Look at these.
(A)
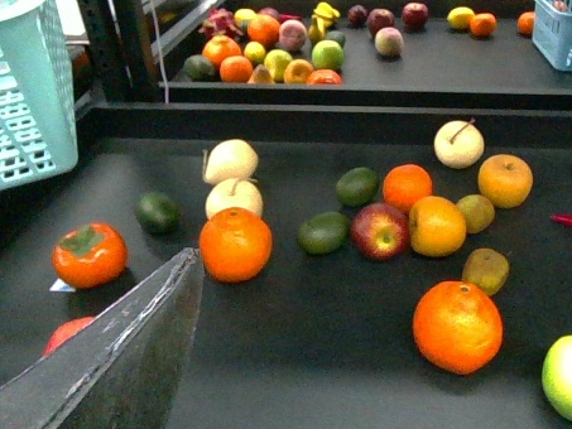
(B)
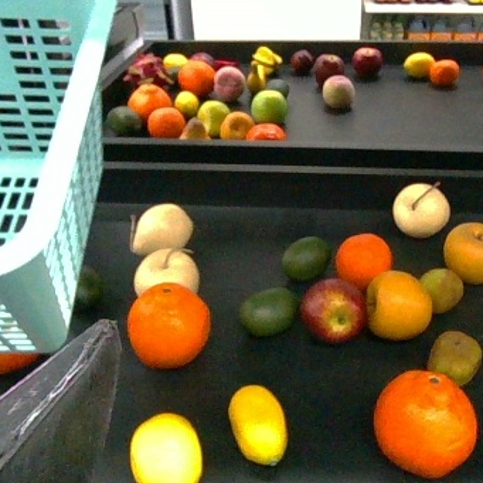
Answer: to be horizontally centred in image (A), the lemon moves left.
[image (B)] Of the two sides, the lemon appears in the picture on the left.
